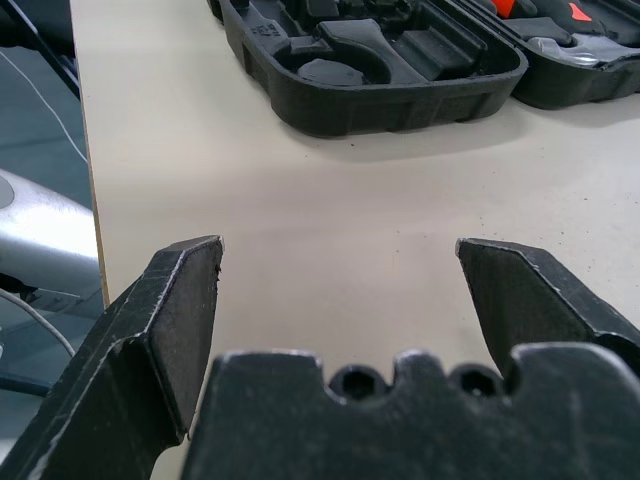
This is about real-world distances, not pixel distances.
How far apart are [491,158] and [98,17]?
0.810 ft

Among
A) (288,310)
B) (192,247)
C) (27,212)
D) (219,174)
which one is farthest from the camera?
(27,212)

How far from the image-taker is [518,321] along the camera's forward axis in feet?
0.255

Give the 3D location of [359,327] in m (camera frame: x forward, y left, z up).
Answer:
(0.121, -0.012, -0.028)

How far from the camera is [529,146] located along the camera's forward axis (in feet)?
0.658

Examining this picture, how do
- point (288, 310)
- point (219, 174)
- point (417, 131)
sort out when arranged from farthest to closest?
1. point (417, 131)
2. point (219, 174)
3. point (288, 310)

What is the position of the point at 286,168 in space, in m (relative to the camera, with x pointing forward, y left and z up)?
(0.168, 0.014, 0.028)

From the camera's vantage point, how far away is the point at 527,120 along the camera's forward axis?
0.717ft

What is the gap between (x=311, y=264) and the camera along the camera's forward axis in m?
0.135

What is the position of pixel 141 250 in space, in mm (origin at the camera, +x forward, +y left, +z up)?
(131, 60, -5)

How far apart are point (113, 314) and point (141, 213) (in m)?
0.090

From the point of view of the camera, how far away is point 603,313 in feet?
0.203

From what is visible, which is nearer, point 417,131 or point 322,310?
point 322,310

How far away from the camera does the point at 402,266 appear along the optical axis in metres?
0.138

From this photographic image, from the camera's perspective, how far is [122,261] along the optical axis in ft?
0.417

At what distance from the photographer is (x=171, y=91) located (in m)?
0.199

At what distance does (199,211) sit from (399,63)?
4.87 inches

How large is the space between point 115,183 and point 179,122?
0.046 metres

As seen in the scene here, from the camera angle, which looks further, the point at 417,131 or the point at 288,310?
the point at 417,131

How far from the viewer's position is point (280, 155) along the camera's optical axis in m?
0.174

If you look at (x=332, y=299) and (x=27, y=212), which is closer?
(x=332, y=299)

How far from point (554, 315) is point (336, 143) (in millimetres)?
133

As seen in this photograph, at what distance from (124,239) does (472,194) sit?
0.139 metres
